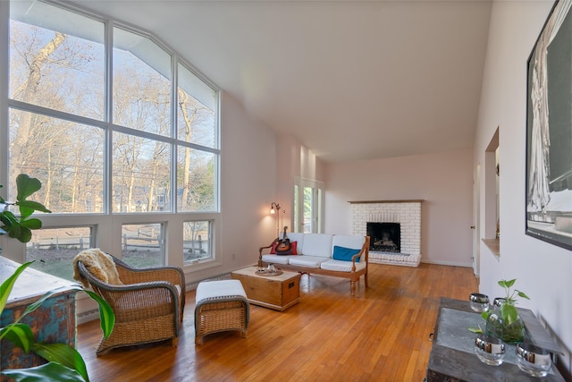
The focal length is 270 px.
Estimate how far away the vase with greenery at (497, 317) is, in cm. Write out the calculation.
Edge pixels: (515, 278), (496, 337)
True span ~ 25.9 cm
Apparent span = sqrt((515 - 496)**2 + (337 - 278)**2) = 62 px
Distance = focal length * true span / apparent span = 270 * 25.9 / 62 = 112.8 cm
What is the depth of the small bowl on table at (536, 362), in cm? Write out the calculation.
Edge pixels: (516, 360), (551, 360)
True span ~ 11.5 cm
Apparent span = 551 - 516 = 35 px
Distance = focal length * true span / apparent span = 270 * 11.5 / 35 = 88.7 cm
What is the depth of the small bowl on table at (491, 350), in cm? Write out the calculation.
Edge pixels: (489, 335), (489, 365)
True span ~ 10.9 cm
Apparent span = 365 - 335 = 30 px
Distance = focal length * true span / apparent span = 270 * 10.9 / 30 = 98.1 cm
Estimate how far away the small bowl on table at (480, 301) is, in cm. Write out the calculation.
Edge pixels: (469, 303), (489, 303)
True span ~ 11.4 cm
Apparent span = 489 - 469 = 20 px
Distance = focal length * true span / apparent span = 270 * 11.4 / 20 = 153.9 cm
